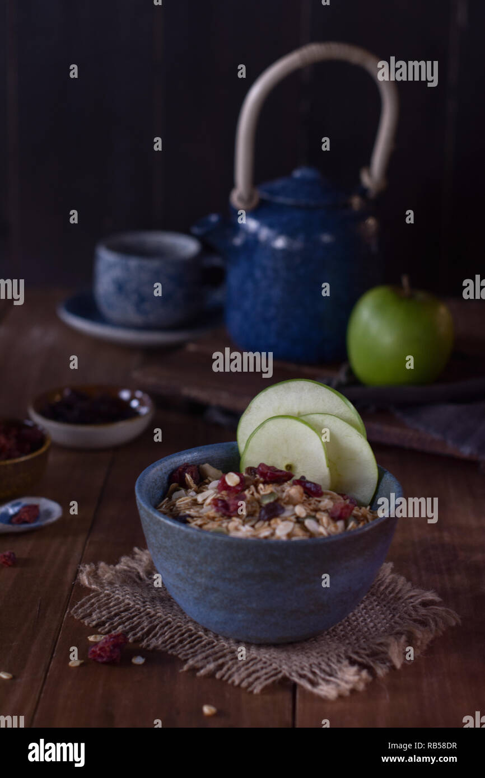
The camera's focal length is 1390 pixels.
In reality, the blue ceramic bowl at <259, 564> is 11.0 cm wide.
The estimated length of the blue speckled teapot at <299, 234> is 22.8 cm.
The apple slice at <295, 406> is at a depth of 72.6 cm.
